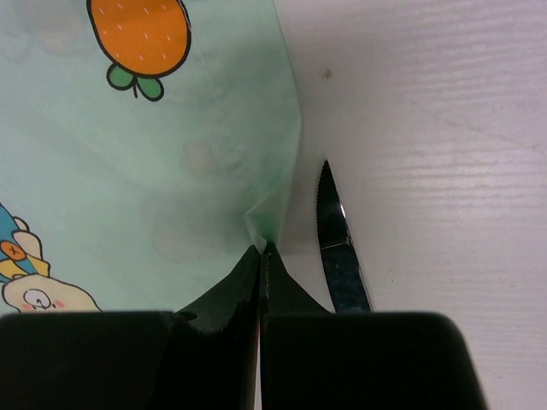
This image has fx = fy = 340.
How far does the camera sit from pixel column 398, row 64? Give it in m.
Answer:
0.102
How far is pixel column 398, row 64 located from pixel column 514, row 222? Give it in m.
Answer:
0.071
How far is pixel column 91, row 143 from me, looking through this camera? Give it in m.
Answer:
0.140
Depth check: which is nearer the camera, pixel column 116, row 104 or pixel column 35, row 300?
Answer:
pixel column 116, row 104
How far is pixel column 328, row 273 from me, looking through this camera? Give it in m.
Answer:
0.151
